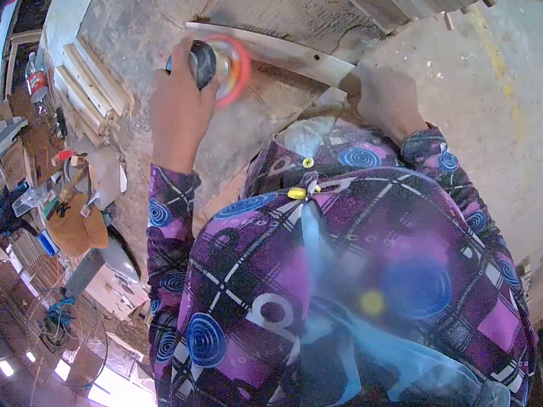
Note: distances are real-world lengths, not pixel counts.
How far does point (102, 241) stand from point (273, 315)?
733 millimetres

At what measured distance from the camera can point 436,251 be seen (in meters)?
0.114

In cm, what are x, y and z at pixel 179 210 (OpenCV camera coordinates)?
(-10.9, 0.9, 25.6)

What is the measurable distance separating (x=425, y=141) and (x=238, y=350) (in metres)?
0.284

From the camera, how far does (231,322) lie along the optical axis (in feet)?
0.444

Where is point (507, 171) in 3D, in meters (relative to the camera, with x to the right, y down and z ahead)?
(1.504, -0.204, 0.882)

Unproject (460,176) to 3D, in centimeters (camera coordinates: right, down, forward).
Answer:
(24.0, -3.5, 22.1)

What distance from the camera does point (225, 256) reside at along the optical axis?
0.157 meters

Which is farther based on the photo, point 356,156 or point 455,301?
point 356,156

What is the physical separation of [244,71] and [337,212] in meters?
0.263

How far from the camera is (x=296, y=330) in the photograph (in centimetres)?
12.3

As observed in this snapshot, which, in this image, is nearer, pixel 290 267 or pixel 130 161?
pixel 290 267

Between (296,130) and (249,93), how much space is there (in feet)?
0.384

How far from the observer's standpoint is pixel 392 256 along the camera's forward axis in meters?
0.122

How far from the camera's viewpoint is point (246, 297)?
13.9 cm

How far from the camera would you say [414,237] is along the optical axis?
12.2 centimetres

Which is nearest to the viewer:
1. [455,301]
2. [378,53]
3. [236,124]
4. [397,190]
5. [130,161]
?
[455,301]

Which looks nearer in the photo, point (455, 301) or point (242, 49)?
point (455, 301)

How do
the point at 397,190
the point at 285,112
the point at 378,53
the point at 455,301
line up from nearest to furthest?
the point at 455,301
the point at 397,190
the point at 285,112
the point at 378,53

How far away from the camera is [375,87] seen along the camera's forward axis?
0.783ft

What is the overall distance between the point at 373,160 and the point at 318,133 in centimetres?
7.6

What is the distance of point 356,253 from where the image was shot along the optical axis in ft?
0.424

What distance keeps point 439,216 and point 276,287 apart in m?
0.117
